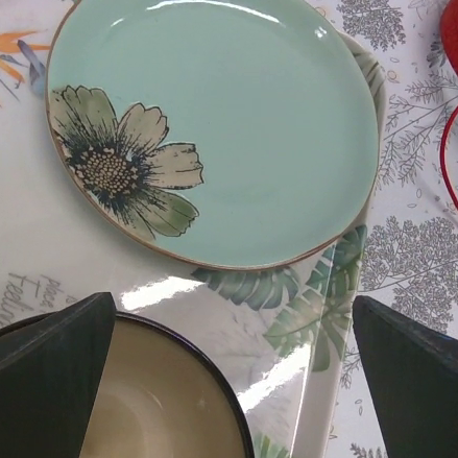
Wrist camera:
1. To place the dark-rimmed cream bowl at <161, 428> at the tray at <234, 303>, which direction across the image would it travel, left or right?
right
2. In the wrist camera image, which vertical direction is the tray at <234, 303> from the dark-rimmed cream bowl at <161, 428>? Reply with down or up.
up
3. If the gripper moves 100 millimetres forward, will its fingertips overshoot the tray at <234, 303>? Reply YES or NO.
YES
